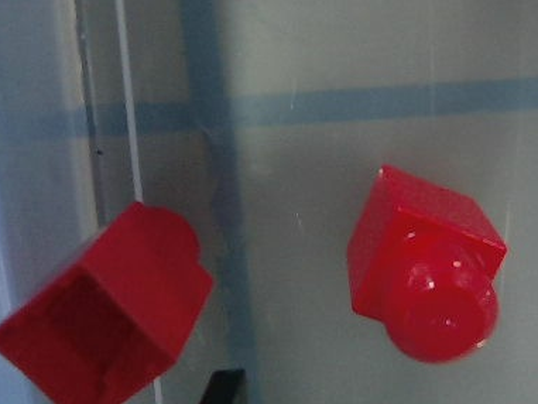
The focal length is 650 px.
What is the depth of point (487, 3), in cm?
18.9
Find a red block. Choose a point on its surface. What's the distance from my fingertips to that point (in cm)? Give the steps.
Where the fingertips would meet: at (401, 394), depth ≈ 16.0 cm
Red block: at (110, 325), depth ≈ 15.7 cm
Ahead = object depth − fingertip depth = 15.7 − 16.0 = -0.3 cm
Right of the fingertips ≈ -7.0 cm
Down from the fingertips ≈ -1.8 cm
Total distance = √(ahead² + right² + down²) = √((-0.3)² + (-7.0)² + (-1.8)²) = 7.2 cm
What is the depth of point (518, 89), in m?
0.20
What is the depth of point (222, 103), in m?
0.19
